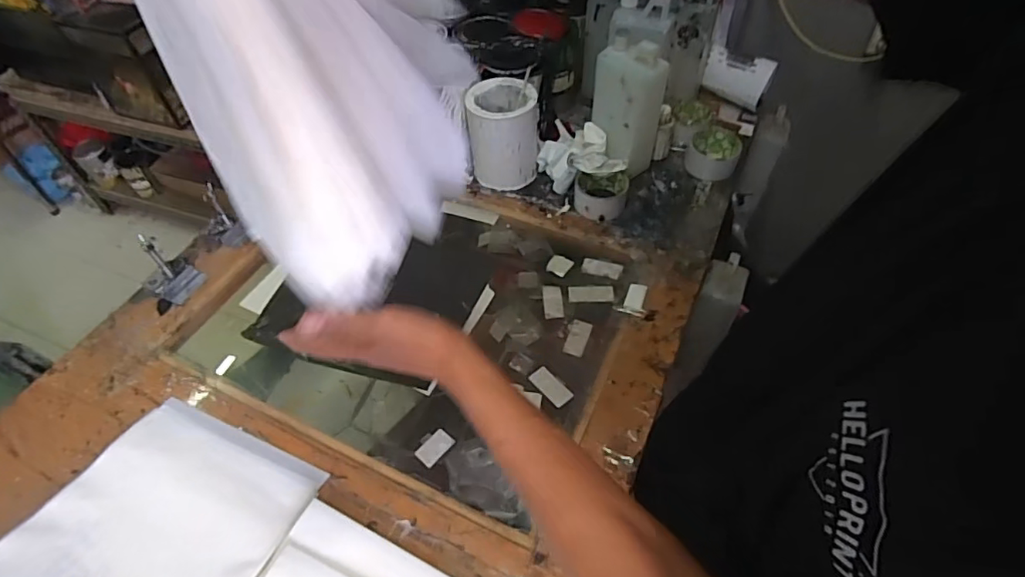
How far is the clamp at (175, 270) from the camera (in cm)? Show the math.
Edge pixels: (137, 235), (201, 283)
True size ~ 11.8 cm
Size in pixels = sqrt((201 - 137)**2 + (283 - 235)**2) = 80 px
Focal length ~ 540 px
Depth = focal length * true size / size in pixels = 540 * 11.8 / 80 = 79.7 cm
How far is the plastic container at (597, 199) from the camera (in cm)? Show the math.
Edge pixels: (573, 196), (627, 196)
True size ~ 8.5 cm
Size in pixels = 627 - 573 = 54 px
Depth = focal length * true size / size in pixels = 540 * 8.5 / 54 = 85.0 cm
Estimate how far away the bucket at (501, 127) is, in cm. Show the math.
Edge pixels: (500, 77), (505, 191)
True size ~ 18.9 cm
Size in pixels = sqrt((505 - 500)**2 + (191 - 77)**2) = 114 px
Depth = focal length * true size / size in pixels = 540 * 18.9 / 114 = 89.5 cm
